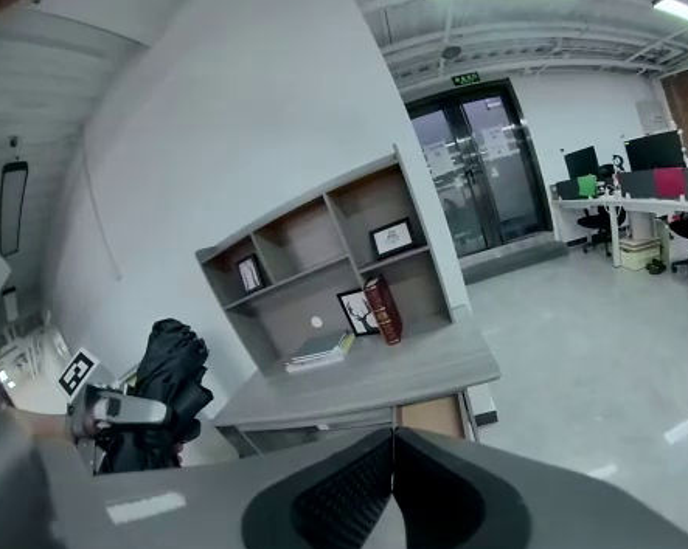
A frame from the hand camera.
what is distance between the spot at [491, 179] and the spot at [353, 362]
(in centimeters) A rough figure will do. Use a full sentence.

The straight-line distance between the spot at [491, 179] and the spot at [353, 362] is 346 cm.

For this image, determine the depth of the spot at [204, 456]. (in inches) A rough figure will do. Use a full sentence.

The spot at [204, 456] has a depth from the camera of 38 in.

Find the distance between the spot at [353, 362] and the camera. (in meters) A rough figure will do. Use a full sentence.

The estimated depth of the spot at [353, 362] from the camera is 0.80 m.

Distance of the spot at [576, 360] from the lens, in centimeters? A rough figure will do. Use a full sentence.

The spot at [576, 360] has a depth from the camera of 95 cm.

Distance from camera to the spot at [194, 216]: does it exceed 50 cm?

Yep.

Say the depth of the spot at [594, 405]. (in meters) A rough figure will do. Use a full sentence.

The spot at [594, 405] sits 0.63 m from the camera.

